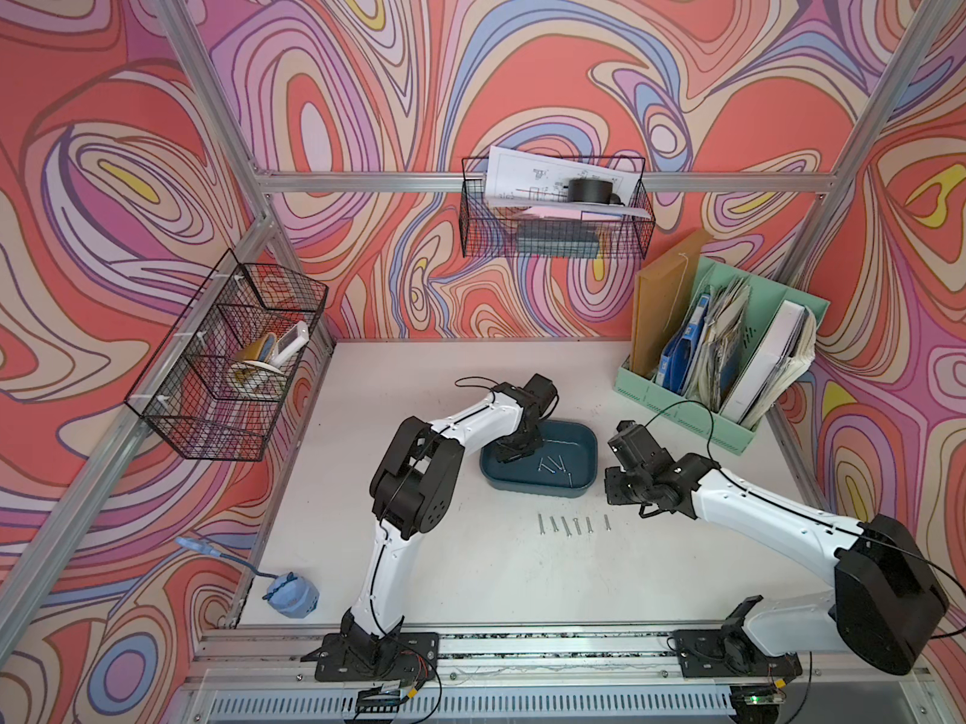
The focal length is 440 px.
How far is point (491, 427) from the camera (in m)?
0.658
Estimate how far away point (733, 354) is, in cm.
99.7
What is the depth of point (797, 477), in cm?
99.2
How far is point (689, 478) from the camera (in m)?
0.609
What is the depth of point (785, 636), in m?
0.581
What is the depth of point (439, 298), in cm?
117.1
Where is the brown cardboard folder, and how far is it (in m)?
(663, 286), 0.889 m
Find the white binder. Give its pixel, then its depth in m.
(782, 333), 0.873 m
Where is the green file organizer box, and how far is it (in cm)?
(721, 350), 91.1 cm
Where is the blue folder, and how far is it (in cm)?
(675, 362), 100.2 cm
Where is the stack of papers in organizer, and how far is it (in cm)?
(727, 299), 94.8 cm
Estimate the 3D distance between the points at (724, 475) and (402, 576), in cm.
46.1
